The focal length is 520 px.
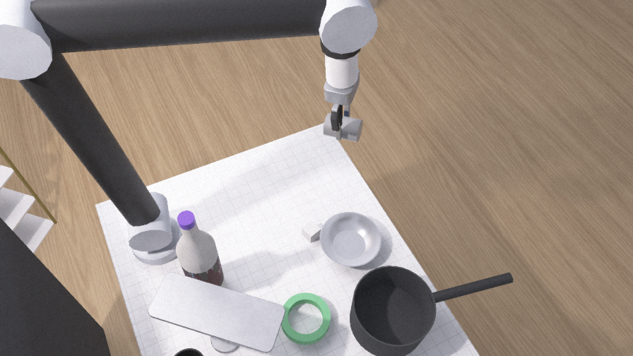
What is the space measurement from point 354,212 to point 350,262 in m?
0.12

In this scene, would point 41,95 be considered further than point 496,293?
No

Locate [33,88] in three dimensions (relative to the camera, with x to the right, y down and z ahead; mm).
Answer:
(-397, -125, 723)

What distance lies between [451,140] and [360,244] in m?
1.28

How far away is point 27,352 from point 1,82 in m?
1.88

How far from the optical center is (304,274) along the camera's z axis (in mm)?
1177

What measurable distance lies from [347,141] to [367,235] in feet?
3.72

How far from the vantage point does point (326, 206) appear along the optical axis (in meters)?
1.28

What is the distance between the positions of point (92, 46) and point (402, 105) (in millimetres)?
1909

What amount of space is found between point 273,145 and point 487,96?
1.51 meters

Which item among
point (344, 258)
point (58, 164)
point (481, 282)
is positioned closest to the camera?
point (481, 282)

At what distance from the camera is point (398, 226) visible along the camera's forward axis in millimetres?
2083

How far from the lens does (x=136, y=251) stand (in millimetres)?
1154

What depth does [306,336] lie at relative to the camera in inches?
42.23

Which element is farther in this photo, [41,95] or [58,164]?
[58,164]

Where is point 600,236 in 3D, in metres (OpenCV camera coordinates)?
(1.155, 0.237, 2.095)

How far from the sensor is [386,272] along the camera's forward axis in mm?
1112

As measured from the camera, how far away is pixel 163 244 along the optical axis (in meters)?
1.12

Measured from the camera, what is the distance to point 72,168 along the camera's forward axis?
7.147 feet

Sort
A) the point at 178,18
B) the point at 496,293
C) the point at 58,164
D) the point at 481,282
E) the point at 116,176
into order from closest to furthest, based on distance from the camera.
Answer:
the point at 178,18, the point at 116,176, the point at 481,282, the point at 496,293, the point at 58,164

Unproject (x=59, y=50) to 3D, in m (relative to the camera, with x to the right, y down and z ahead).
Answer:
(-0.342, -0.170, 0.686)

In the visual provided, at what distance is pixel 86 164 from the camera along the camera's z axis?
2.898ft
